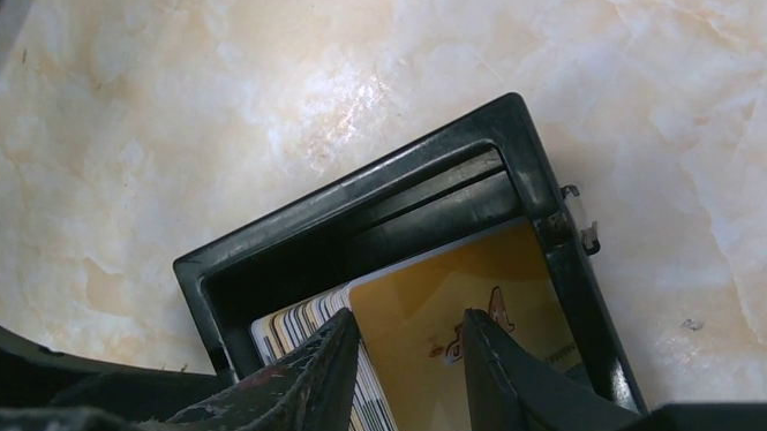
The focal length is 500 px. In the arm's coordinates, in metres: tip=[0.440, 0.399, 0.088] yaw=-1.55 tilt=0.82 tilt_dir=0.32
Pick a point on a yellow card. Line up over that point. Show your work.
Yellow card: at (433, 292)
Going straight down, the gripper lands at: (412, 317)
Gap right in the picture ≈ 0.004 m
Gap up in the picture ≈ 0.007 m
Picture right, in the arm's axes = (cos(yaw), sin(yaw)) = (cos(-1.55), sin(-1.55)) = (0.021, -1.000)
Picture up, in the arm's axes = (-sin(yaw), cos(yaw)) = (1.000, 0.021)
Move = gap right × picture right + gap up × picture up = 0.004 × (0.021, -1.000) + 0.007 × (1.000, 0.021) = (0.007, -0.004) m
Goal = tip + move = (0.440, 0.399) + (0.007, -0.004) = (0.447, 0.395) m
Length of the move = √(0.007² + (-0.004)²) = 0.008 m
Already lined up (within 0.02 m)? 0.008 < 0.02, so yes
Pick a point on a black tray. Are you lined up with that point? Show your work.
Black tray: at (204, 286)
Going straight down, the gripper lands at: (412, 317)
Gap right in the picture ≈ -0.064 m
Gap up in the picture ≈ 0.008 m
Picture right, in the arm's axes = (cos(yaw), sin(yaw)) = (cos(-1.55), sin(-1.55)) = (0.021, -1.000)
Picture up, in the arm's axes = (-sin(yaw), cos(yaw)) = (1.000, 0.021)
Move = gap right × picture right + gap up × picture up = -0.064 × (0.021, -1.000) + 0.008 × (1.000, 0.021) = (0.007, 0.064) m
Goal = tip + move = (0.440, 0.399) + (0.007, 0.064) = (0.447, 0.463) m
Length of the move = √(0.007² + 0.064²) = 0.064 m
Lined up (within 0.02 m)? 0.064 ≥ 0.02, so no
